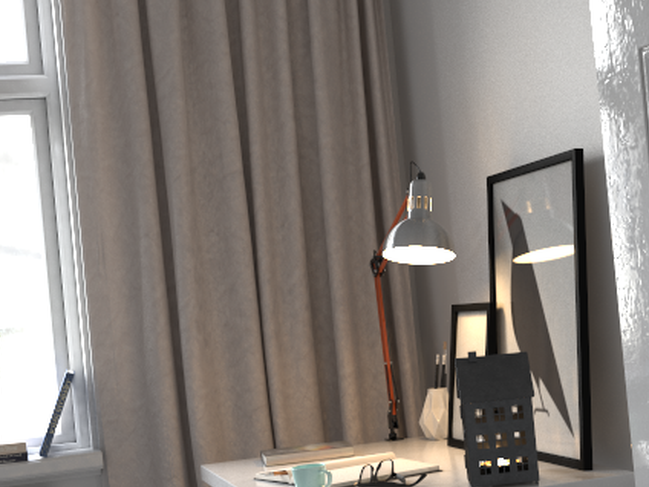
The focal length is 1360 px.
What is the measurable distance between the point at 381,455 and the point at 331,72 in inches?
46.5

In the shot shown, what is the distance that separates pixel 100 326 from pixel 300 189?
2.08 feet

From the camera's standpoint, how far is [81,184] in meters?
3.52

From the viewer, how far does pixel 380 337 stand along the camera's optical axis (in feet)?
11.9

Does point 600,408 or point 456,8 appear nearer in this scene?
point 600,408

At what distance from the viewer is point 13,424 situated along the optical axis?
12.0ft

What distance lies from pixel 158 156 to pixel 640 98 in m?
1.77

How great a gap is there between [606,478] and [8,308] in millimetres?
1844

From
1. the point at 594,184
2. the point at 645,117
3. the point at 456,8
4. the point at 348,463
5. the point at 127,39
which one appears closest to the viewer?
the point at 645,117

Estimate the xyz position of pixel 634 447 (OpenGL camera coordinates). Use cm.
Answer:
(50, -33, -217)

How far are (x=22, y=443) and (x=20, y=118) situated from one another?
2.84ft

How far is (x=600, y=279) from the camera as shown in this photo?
2.62 meters

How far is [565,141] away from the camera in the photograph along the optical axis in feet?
8.96

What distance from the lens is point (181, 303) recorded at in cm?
349

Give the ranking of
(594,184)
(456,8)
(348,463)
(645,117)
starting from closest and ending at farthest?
(645,117)
(594,184)
(348,463)
(456,8)

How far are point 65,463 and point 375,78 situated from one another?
128 cm

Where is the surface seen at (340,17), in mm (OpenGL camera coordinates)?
(46, 612, -3714)

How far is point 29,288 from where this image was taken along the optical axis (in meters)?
3.69

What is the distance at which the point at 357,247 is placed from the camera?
3.65 m

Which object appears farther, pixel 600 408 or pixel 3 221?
pixel 3 221

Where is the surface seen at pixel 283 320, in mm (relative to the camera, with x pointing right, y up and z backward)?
(-104, -203, -3587)

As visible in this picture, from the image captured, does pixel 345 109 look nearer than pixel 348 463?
No

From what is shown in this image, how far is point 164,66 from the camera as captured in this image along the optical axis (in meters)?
3.53
